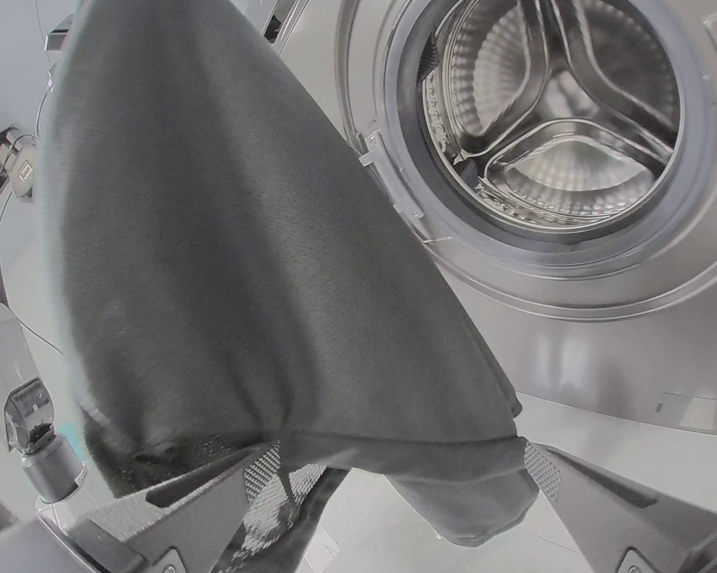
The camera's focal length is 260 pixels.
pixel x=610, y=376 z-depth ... 24 cm
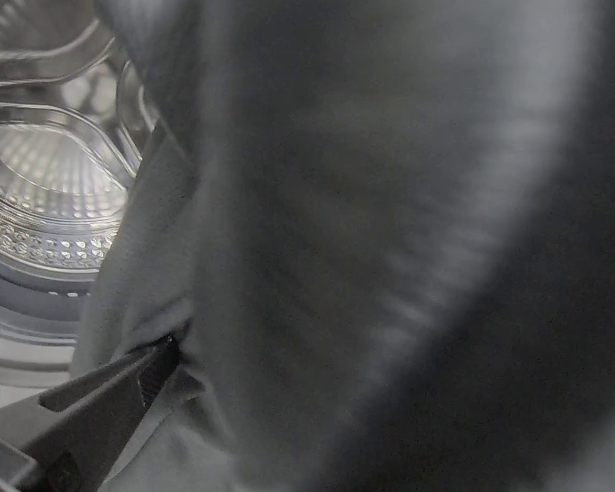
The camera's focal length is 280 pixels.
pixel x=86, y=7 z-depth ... 21 cm
